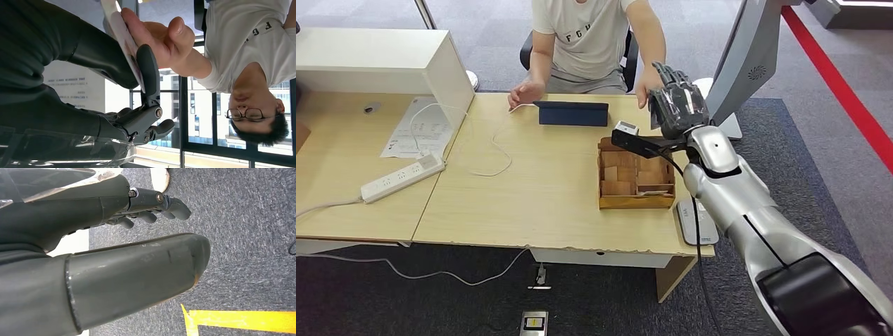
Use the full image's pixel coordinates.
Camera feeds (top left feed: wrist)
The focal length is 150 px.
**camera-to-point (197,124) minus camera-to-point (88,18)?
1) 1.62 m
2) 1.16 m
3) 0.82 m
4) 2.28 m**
2)

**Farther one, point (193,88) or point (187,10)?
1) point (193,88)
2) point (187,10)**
1)

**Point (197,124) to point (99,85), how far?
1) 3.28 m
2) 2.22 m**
2)

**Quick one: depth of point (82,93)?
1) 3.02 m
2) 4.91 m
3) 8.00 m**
1)

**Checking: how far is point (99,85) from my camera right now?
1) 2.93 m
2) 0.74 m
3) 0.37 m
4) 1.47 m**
1)

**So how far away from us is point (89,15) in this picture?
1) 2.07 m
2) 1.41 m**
1)

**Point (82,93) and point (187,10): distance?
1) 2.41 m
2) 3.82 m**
1)

